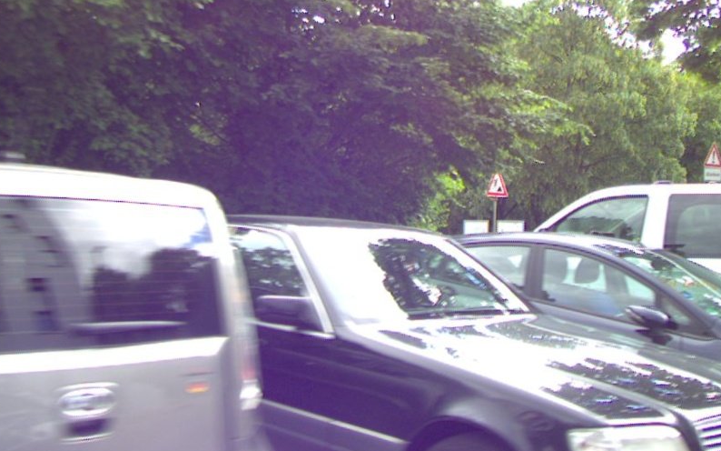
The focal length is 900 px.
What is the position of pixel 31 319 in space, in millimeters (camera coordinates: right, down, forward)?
(-1012, 277, 2682)

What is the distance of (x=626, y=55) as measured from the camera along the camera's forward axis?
151 feet

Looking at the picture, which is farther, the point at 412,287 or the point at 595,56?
the point at 595,56

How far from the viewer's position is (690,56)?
14.6m

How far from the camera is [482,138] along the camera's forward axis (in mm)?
14071

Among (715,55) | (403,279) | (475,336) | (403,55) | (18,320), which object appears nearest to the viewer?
(18,320)

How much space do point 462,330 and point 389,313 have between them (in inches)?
63.8

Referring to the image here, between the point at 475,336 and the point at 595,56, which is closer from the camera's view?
the point at 475,336

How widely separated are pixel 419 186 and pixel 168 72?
28.0 ft

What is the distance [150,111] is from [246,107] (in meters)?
1.62

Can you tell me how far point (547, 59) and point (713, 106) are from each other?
14.0 meters

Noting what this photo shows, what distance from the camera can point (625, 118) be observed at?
44179mm

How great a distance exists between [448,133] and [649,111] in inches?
1372

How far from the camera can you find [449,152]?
46.5 ft

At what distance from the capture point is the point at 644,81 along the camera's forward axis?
4520cm

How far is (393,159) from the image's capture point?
1634cm

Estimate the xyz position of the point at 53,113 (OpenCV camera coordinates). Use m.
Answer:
(-3.51, -1.23, 10.04)

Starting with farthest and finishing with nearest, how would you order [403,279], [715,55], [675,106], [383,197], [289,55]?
[675,106], [383,197], [715,55], [289,55], [403,279]

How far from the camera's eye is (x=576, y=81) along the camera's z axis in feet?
147

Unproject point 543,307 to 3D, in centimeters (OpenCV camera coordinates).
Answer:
(107, 47, 544)

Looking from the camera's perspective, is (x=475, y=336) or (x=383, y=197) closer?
(x=475, y=336)

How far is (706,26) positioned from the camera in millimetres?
12625

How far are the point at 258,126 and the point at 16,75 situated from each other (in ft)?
12.7
